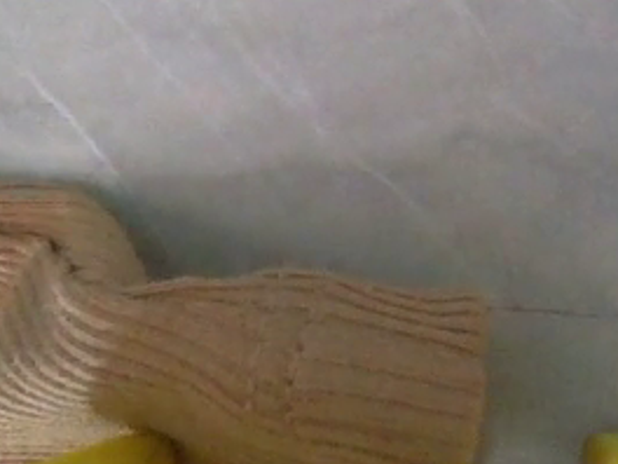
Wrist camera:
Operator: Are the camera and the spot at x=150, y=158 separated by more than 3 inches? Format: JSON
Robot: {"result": true}
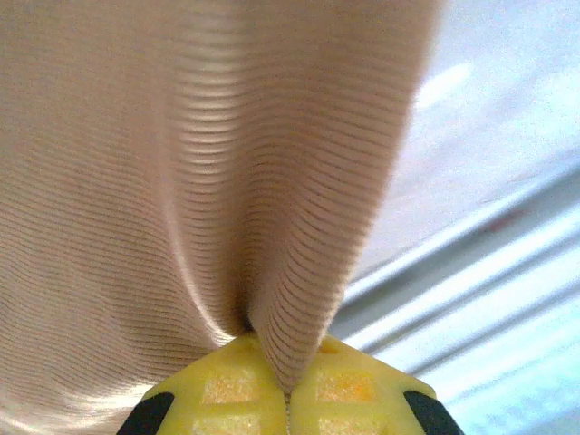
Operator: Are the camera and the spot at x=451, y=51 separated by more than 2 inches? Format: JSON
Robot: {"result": true}
